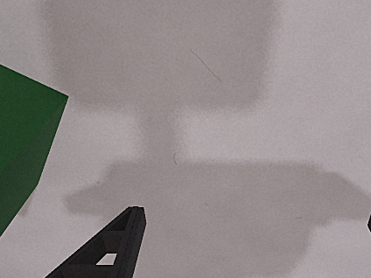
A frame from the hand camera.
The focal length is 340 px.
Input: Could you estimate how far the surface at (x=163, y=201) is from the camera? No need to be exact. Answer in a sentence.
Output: The camera sees the surface at (x=163, y=201) at a depth of 15 centimetres.
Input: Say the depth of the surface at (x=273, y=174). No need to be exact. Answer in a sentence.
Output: Measured from the camera, the surface at (x=273, y=174) is 13 centimetres away.
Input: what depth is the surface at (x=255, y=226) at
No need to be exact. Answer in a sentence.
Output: The surface at (x=255, y=226) sits 15 centimetres from the camera.
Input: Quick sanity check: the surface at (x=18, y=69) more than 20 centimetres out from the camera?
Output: no
